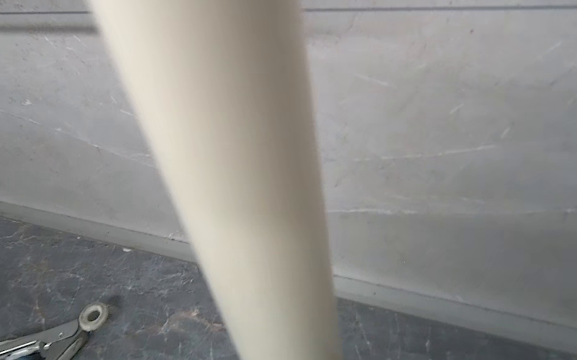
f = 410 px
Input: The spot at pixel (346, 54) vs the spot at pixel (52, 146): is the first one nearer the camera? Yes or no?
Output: Yes
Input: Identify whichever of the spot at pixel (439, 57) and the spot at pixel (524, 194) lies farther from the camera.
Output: spot at pixel (524, 194)
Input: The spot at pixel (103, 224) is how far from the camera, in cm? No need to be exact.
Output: 45
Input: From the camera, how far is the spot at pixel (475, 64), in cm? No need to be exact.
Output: 22
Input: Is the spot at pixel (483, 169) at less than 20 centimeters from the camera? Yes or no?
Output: No
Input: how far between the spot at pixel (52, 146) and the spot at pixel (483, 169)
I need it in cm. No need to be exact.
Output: 38
